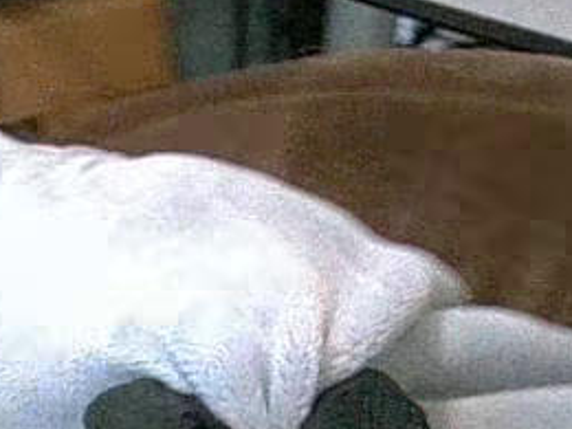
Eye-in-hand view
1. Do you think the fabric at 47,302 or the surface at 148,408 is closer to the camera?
surface at 148,408
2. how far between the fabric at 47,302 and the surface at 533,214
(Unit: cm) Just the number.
51.1
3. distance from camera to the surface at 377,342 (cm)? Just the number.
10.1
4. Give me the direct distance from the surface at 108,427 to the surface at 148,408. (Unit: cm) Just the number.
0.4
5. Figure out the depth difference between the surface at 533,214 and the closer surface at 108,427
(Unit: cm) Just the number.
50.6
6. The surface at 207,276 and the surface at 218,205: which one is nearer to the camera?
surface at 207,276
